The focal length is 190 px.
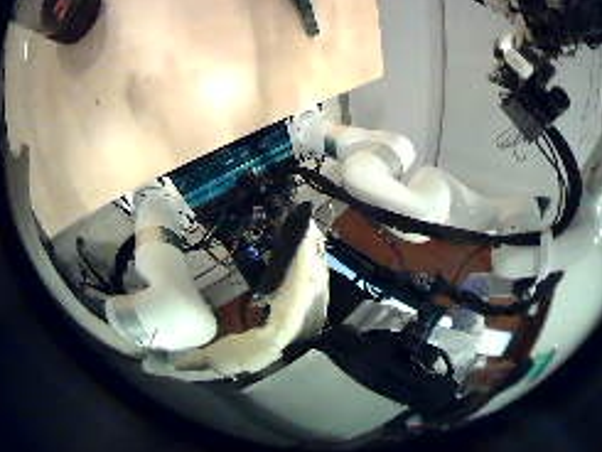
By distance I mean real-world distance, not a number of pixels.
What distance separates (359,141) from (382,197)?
0.14 metres

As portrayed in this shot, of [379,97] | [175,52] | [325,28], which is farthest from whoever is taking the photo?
[379,97]

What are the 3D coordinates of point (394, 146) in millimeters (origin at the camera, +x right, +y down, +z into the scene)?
(172, -132, 297)

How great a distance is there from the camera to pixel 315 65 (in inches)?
13.35

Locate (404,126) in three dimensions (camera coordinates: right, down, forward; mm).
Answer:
(695, -594, 1003)

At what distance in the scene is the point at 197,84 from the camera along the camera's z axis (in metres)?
0.26

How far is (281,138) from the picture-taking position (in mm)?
476

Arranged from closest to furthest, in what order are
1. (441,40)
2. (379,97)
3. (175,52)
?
(175,52), (441,40), (379,97)

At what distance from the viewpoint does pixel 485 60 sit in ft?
1.14

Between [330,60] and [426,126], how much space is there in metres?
0.90

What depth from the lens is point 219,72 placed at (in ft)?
0.84

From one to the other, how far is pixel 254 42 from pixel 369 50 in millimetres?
434

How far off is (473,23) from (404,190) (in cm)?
94.2

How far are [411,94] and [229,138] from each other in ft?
3.51

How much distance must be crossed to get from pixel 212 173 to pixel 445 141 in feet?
4.00

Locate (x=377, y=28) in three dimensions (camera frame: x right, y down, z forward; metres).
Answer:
(0.259, -0.642, 0.343)

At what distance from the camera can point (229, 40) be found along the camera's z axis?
21.9cm

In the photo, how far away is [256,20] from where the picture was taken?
0.21m

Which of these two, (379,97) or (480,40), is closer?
(480,40)

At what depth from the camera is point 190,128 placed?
0.999 ft

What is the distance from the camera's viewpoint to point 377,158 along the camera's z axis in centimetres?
28.5

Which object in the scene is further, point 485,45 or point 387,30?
point 387,30

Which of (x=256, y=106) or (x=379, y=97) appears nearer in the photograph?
(x=256, y=106)
